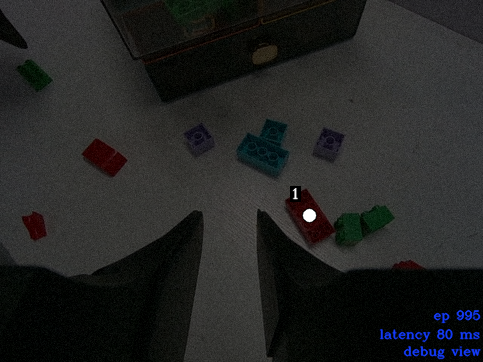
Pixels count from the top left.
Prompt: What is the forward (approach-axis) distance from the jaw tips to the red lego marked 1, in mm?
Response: 115 mm

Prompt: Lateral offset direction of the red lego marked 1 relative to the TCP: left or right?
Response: right

